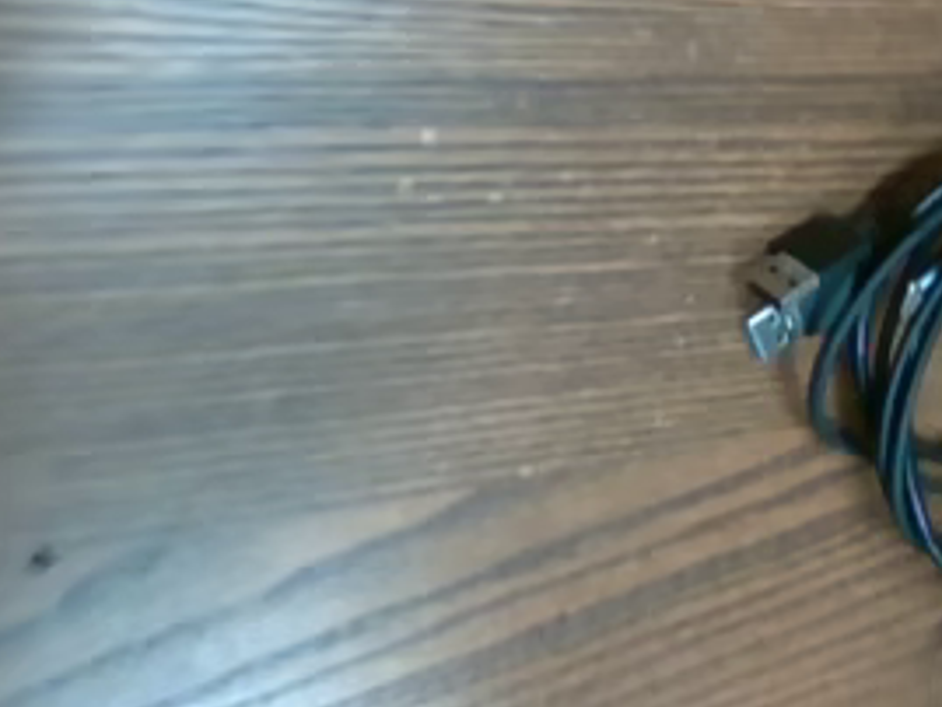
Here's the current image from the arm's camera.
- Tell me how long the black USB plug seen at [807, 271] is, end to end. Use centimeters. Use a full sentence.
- From one end to the other, the black USB plug seen at [807, 271] is roughly 3.7 centimeters.
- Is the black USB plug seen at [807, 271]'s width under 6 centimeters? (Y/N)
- Y
